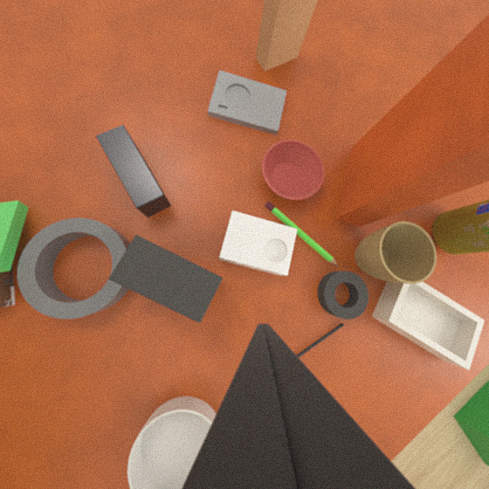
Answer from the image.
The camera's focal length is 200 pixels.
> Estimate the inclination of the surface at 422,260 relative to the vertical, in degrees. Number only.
4
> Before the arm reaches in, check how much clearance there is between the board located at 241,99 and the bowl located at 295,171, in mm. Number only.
31
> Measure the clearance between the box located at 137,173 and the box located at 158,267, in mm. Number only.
36
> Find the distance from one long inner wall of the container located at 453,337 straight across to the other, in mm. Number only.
53
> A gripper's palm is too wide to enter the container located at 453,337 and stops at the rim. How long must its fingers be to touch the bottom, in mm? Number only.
20
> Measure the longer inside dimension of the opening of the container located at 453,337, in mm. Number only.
103
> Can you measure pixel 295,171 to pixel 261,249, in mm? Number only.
134
